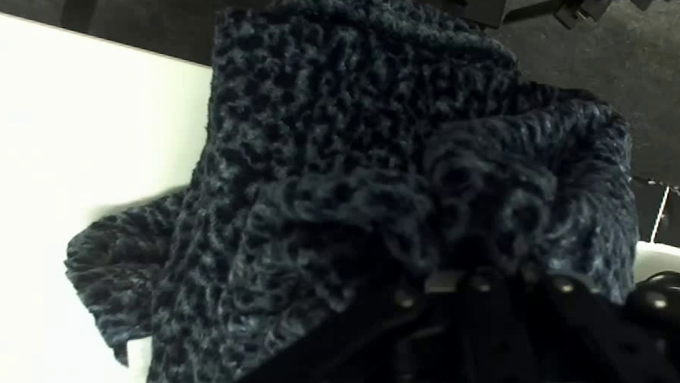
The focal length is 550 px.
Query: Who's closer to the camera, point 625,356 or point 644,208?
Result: point 625,356
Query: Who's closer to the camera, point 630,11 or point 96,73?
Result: point 96,73
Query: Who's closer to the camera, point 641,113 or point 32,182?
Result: point 32,182
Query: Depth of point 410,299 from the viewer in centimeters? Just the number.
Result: 12.0
